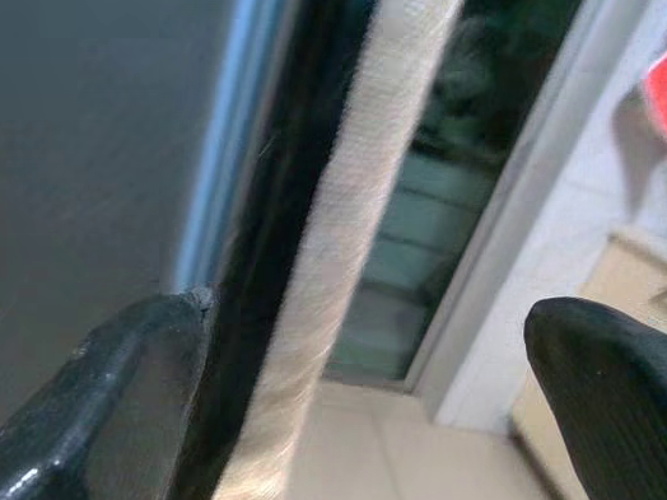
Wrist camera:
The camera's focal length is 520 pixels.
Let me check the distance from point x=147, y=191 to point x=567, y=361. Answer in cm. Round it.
Around 9 centimetres, point to point.

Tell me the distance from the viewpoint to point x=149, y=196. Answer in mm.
Estimated at 115 millimetres.

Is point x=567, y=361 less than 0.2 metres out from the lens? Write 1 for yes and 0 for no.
1

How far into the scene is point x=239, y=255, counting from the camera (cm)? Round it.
I'd estimate 11 centimetres.

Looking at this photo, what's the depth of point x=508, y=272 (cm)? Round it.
113 centimetres or so.

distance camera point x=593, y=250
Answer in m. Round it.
The depth is 1.11 metres.

